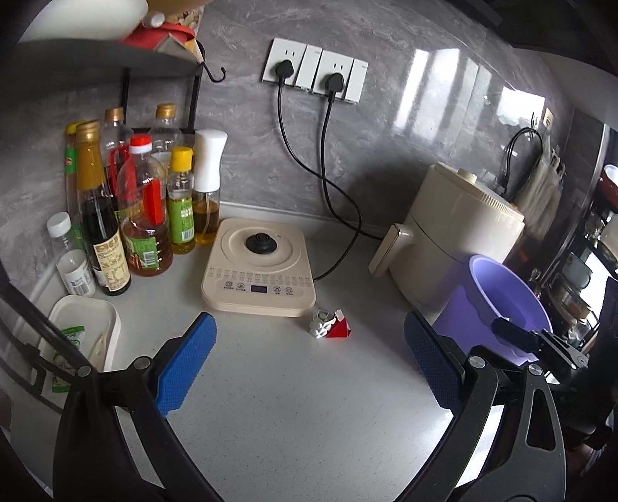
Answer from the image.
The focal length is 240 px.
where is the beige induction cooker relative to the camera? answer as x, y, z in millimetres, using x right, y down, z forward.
[-80, 27, 381]
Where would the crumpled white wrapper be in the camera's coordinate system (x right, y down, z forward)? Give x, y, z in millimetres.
[16, 105, 308]
